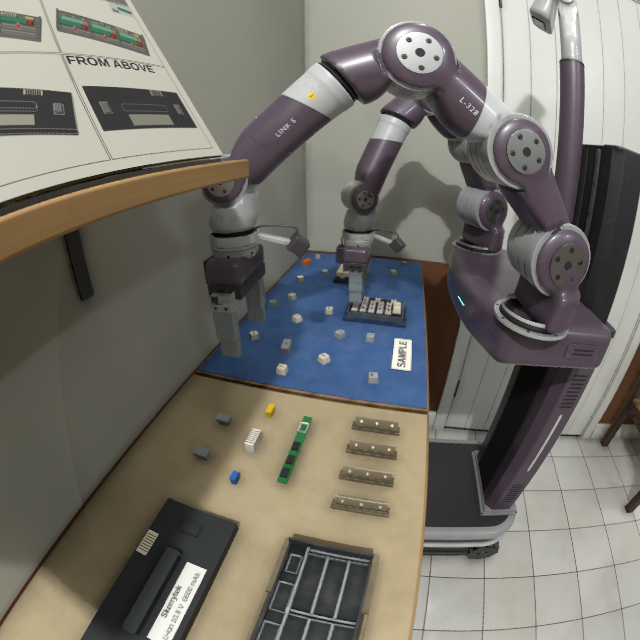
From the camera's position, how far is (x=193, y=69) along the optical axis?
41.8 centimetres

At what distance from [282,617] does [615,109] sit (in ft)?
4.986

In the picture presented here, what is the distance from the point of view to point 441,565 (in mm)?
874

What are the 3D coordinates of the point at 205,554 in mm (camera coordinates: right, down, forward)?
(-121, 247, 277)

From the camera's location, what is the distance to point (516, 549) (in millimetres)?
869

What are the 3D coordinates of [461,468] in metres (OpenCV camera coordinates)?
(0.479, 0.503, 0.982)

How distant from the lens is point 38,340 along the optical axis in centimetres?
26.5

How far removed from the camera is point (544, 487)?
3.553 ft

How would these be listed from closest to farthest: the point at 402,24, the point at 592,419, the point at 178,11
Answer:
the point at 402,24, the point at 178,11, the point at 592,419

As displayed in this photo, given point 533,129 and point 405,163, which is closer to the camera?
point 533,129

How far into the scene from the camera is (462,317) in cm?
57.7

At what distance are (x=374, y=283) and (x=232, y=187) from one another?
0.633 meters

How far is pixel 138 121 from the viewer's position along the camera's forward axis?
0.153 metres

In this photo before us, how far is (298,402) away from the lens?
516mm

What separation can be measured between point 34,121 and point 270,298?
0.764 m

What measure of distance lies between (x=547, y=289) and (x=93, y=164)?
48.7 cm

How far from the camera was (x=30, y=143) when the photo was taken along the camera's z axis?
0.293ft

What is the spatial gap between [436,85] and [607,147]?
0.395 m

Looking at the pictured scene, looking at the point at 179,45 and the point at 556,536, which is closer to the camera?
the point at 179,45

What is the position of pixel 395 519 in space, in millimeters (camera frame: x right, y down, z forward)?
(88, 232, 332)

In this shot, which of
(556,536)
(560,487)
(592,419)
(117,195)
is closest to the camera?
(117,195)

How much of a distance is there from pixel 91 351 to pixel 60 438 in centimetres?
11.6

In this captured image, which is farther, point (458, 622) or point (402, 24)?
point (458, 622)
